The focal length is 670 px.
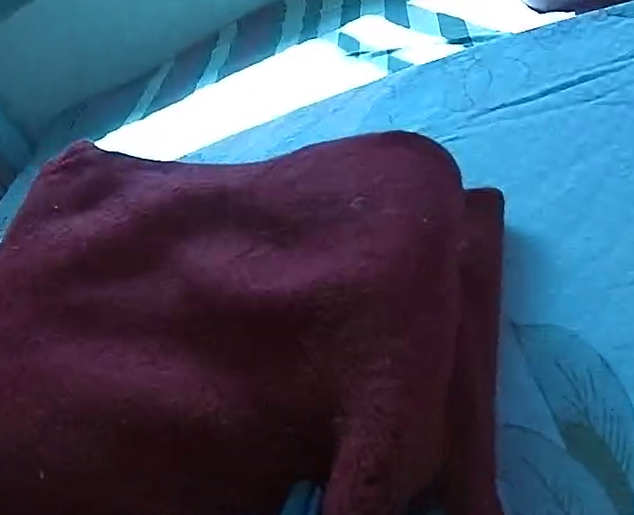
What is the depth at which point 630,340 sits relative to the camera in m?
0.192

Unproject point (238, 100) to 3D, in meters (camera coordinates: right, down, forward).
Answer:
(-0.160, -0.318, 1.334)

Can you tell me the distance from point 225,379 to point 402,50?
1.115 metres

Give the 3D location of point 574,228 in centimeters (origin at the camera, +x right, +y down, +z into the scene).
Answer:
(9.7, -1.2, 24.4)

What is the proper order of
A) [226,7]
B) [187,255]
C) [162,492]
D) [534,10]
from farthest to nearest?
[226,7]
[534,10]
[187,255]
[162,492]

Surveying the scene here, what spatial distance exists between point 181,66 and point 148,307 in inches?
66.59

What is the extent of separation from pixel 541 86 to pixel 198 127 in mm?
1051

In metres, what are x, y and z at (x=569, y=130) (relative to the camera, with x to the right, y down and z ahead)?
(0.116, -0.062, 0.296)

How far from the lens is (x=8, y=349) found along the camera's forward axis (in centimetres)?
18.5

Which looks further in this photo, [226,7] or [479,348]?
[226,7]

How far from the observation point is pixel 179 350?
17.2 centimetres

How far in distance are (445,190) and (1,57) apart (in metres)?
2.079

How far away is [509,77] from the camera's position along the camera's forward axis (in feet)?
1.187

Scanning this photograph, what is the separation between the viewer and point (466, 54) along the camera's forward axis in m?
0.411

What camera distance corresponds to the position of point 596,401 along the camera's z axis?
182 mm

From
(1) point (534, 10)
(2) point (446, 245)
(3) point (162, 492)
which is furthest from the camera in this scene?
(1) point (534, 10)

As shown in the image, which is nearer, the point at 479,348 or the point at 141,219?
the point at 479,348

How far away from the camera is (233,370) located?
0.163m

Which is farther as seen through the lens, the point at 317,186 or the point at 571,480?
the point at 317,186

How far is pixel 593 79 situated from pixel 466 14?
97.8 centimetres

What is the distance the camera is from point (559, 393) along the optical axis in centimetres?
19.0

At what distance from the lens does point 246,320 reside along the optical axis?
170 millimetres

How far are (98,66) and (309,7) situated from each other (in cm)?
69.2
